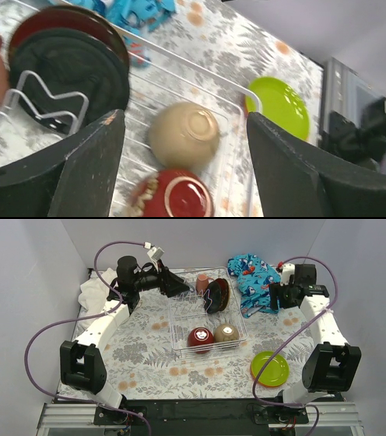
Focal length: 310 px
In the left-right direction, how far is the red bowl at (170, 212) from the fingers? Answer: Left 0.018 m.
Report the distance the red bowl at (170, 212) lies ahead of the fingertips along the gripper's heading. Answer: 0.021 m.
